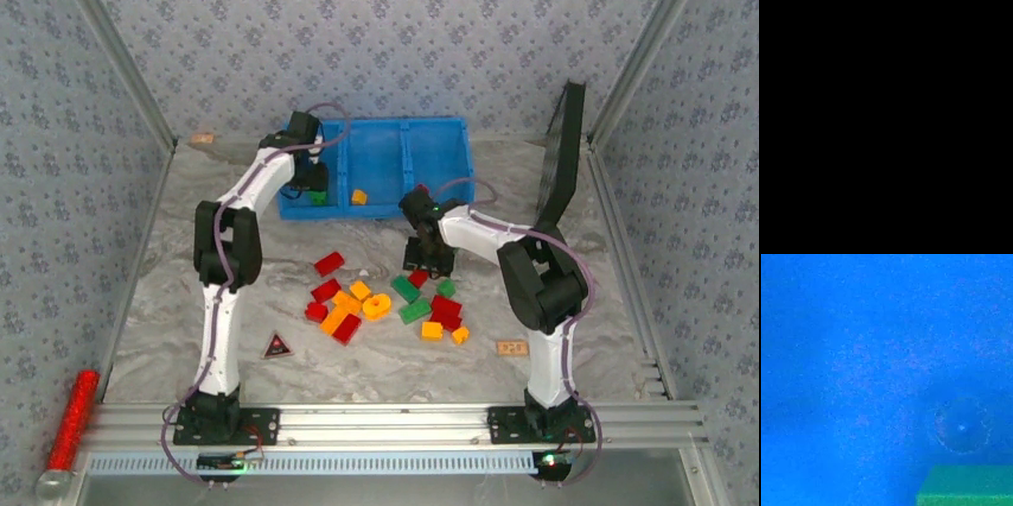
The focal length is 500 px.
**Say the depth of pixel x=873, y=423. Use cm.**
14.2 cm.

**Say how far pixel x=995, y=307 is from pixel x=884, y=378. Use cm.**
3.7 cm.

**Of pixel x=936, y=492 and pixel x=963, y=311, which one is farther from the camera?**
Pixel x=963, y=311.

**does pixel x=995, y=307 sit further than 8 cm away from the lens
(yes/no)**
Yes.

**Depth reading at pixel x=993, y=415, in cm?**
13.6 cm.

**From where this photo was taken, how far away is pixel x=789, y=330, in cm?**
14.7 cm.

